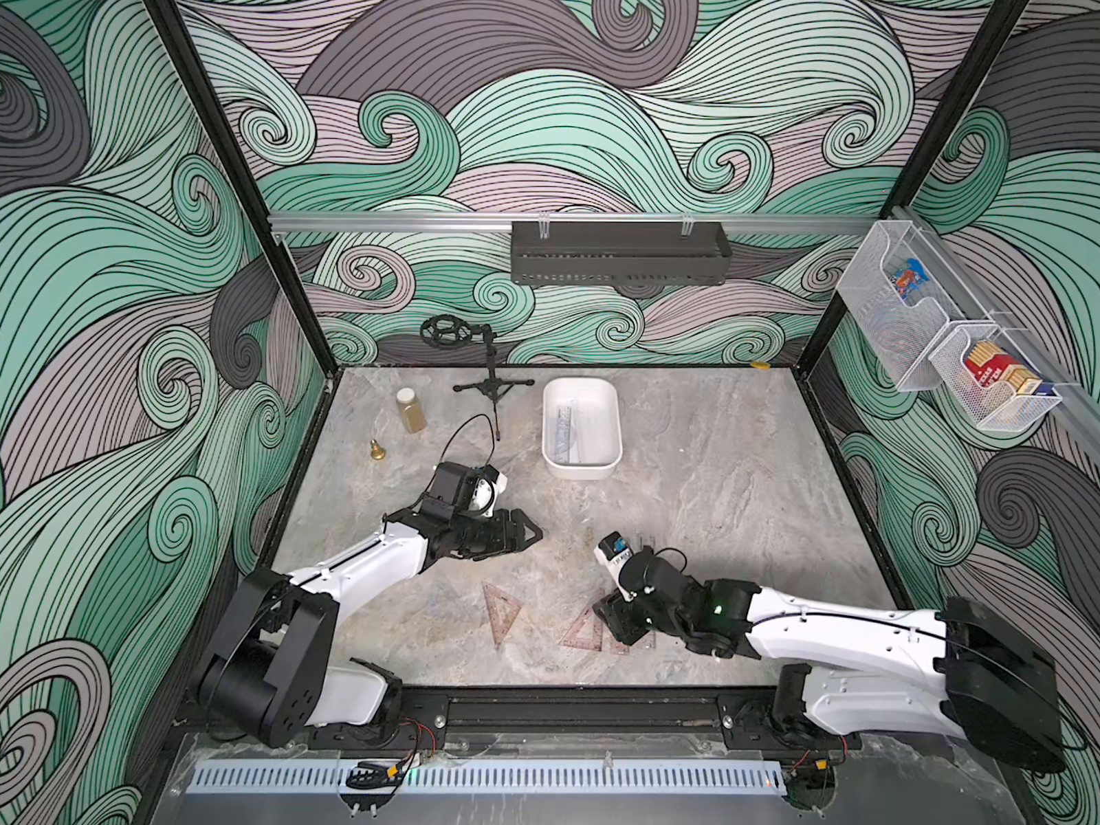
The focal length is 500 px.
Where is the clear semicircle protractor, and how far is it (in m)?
(564, 431), 1.107 m
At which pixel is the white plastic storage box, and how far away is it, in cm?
(583, 416), 113.6 cm
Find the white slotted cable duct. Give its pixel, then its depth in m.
(762, 776), 0.706 m
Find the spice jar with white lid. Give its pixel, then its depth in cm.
(414, 421), 108.7 cm
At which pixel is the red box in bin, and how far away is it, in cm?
(992, 367), 67.0 cm
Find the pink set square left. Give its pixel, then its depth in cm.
(503, 610), 85.6 cm
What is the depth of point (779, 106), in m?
0.838
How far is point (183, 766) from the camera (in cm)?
71.4
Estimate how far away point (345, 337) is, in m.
1.209
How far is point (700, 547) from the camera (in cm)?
93.3
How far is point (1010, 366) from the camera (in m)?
0.644
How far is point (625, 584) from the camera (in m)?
0.633
